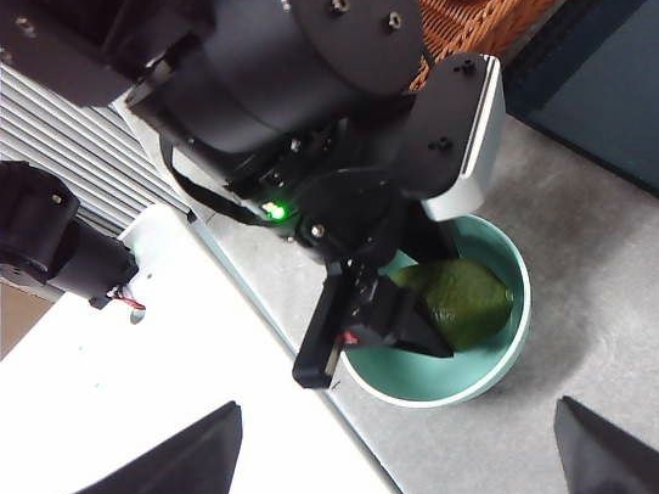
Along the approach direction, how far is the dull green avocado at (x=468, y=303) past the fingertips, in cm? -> approximately 17.1 centimetres
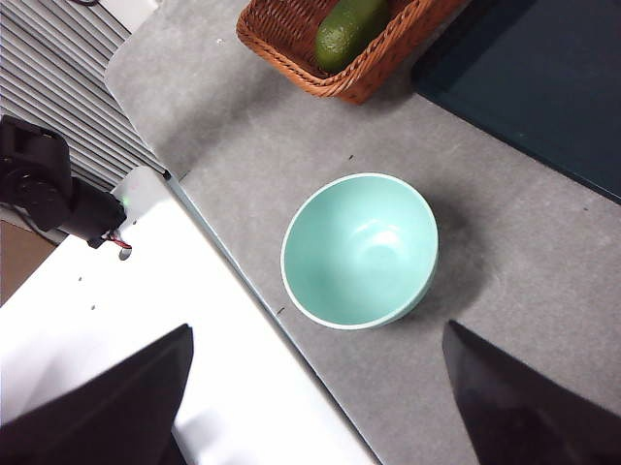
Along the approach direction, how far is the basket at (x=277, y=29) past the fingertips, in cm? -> approximately 43.4 centimetres
